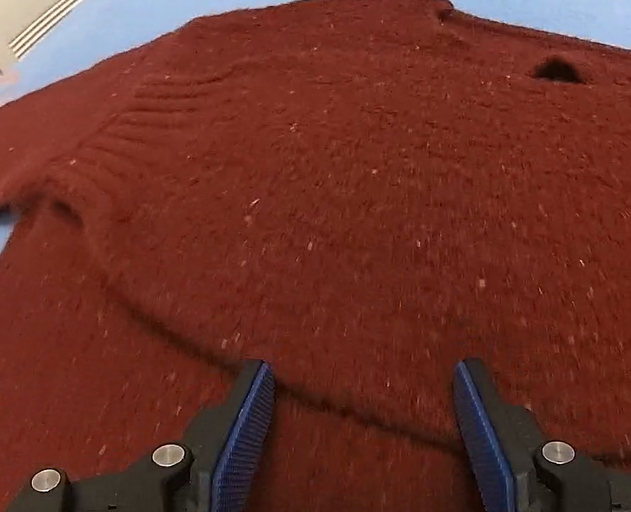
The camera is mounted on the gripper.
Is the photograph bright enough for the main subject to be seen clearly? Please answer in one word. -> Yes
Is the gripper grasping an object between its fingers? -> No, the gripper is open and there is nothing clasped between its fingers.
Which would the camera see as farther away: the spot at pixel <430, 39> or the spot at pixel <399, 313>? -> The spot at pixel <430, 39>
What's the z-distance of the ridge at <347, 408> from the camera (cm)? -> 11.9 centimetres
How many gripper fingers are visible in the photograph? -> Two fingers
